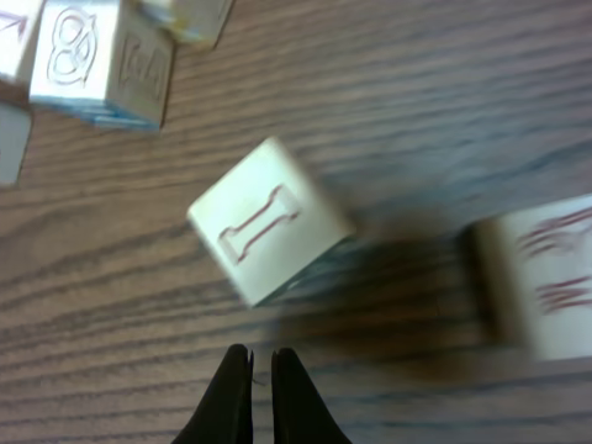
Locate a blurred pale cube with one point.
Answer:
[580,284]

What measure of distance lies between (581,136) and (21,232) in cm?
19.1

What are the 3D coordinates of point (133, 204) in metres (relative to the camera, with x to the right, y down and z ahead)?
(-0.058, -0.006, 0.140)

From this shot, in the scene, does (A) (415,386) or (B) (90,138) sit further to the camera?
(B) (90,138)

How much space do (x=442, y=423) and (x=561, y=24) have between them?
0.368 ft

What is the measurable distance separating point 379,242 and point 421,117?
0.124 ft

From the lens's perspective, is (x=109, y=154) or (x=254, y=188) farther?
(x=109, y=154)

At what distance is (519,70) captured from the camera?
4.37 inches

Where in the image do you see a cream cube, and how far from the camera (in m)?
(271,220), 0.095 m

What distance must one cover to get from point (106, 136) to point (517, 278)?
137 millimetres

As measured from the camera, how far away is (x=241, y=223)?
0.097 m

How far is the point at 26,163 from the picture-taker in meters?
0.154

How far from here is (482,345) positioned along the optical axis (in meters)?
0.110

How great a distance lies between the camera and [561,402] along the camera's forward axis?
0.105m

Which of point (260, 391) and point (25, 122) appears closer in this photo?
point (260, 391)

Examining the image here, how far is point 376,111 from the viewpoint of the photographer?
120 mm

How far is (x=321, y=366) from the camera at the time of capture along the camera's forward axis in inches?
4.75

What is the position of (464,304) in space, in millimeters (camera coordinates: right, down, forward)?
(46, 22, 112)

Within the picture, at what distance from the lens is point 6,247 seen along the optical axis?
0.154 meters
